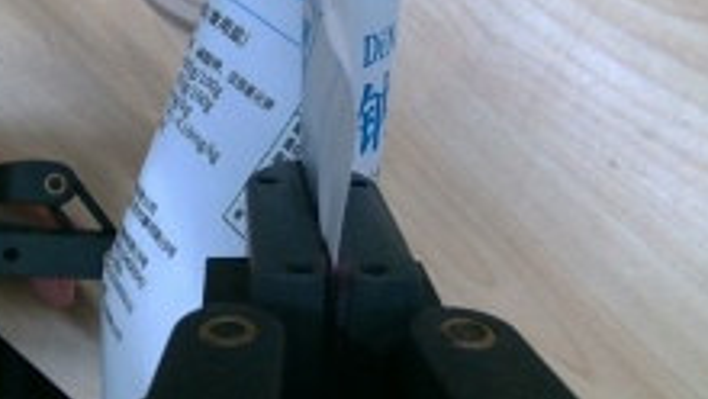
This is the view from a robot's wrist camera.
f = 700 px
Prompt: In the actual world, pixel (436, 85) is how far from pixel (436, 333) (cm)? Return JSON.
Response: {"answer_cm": 19.4}

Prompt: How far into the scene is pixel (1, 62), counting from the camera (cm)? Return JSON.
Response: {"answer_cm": 24.1}

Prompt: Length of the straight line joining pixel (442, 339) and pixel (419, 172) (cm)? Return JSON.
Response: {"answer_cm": 18.8}

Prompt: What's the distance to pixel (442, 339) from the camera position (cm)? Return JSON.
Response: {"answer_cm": 7.5}

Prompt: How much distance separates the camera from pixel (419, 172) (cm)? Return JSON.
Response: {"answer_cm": 26.0}

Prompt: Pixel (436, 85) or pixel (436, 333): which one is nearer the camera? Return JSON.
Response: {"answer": "pixel (436, 333)"}

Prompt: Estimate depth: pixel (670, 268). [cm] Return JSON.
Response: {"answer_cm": 27.2}

